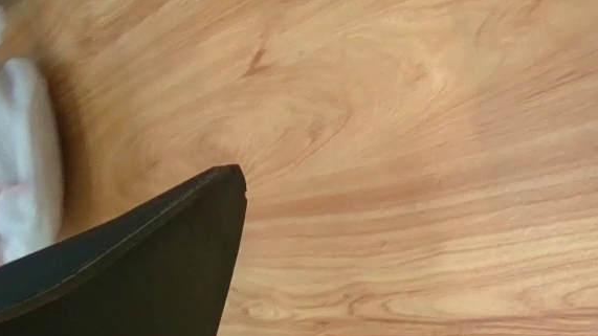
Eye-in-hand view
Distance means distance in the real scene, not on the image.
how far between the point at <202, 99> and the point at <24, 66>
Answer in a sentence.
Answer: Going straight from the point at <202, 99> to the point at <24, 66> covers 7.7 inches.
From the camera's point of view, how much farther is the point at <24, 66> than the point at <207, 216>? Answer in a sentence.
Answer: Measured from the camera, the point at <24, 66> sits behind the point at <207, 216> by 15.5 inches.
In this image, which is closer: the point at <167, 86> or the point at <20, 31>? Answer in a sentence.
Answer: The point at <167, 86> and the point at <20, 31> differ in depth, and the closer of them is the point at <167, 86>.
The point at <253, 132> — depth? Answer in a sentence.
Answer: The photo places the point at <253, 132> at a depth of 14.4 inches.
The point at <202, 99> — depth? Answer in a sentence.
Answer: Along the camera's viewing axis, the point at <202, 99> is 15.7 inches out.
